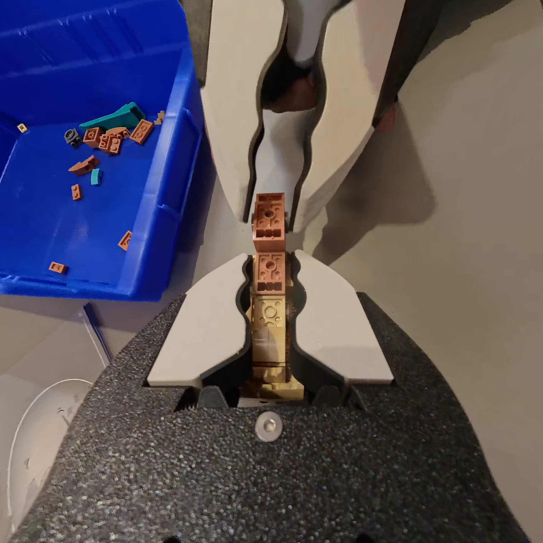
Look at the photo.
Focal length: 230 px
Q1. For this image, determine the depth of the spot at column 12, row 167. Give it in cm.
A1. approx. 27.5 cm

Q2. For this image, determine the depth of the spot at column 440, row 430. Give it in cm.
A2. approx. 5.2 cm

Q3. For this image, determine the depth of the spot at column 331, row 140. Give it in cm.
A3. approx. 9.6 cm

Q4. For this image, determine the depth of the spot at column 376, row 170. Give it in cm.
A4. approx. 17.4 cm

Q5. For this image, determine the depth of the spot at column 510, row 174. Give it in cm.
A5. approx. 15.2 cm

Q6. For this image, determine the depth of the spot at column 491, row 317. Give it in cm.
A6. approx. 13.7 cm

